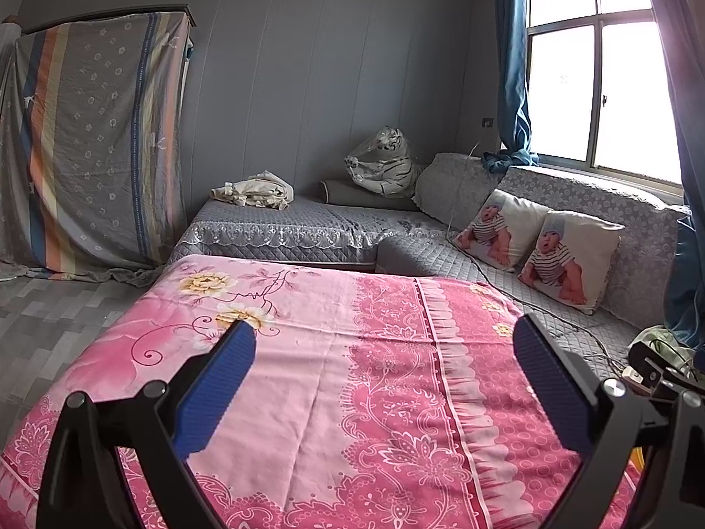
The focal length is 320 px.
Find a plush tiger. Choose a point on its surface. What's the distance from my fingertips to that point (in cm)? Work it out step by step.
Where the fingertips would meet: at (383, 314), depth ≈ 13.1 cm
Plush tiger: at (382, 166), depth ≈ 236.3 cm
Ahead = object depth − fingertip depth = 236.3 − 13.1 = 223.2 cm
Right of the fingertips ≈ -1.3 cm
Down from the fingertips ≈ -51.1 cm
Total distance = √(ahead² + right² + down²) = √(223.2² + (-1.3)² + (-51.1)²) = 229.0 cm
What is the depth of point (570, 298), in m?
1.05
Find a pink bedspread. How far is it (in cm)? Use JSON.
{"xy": [384, 424], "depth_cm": 31.7}
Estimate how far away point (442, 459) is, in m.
0.27
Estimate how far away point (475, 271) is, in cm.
128.1
